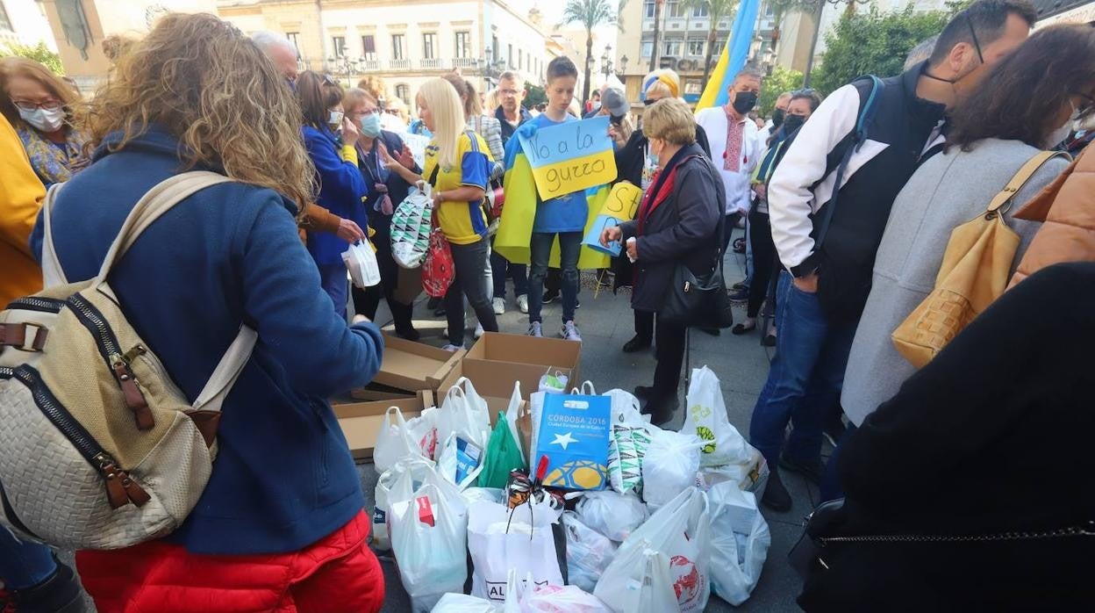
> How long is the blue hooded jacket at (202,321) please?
2.2 feet
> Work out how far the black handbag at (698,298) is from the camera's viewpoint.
6.7 feet
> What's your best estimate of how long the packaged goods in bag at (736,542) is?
1.1 feet
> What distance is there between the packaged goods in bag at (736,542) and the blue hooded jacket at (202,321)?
4.6 feet
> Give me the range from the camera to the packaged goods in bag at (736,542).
5.3 feet
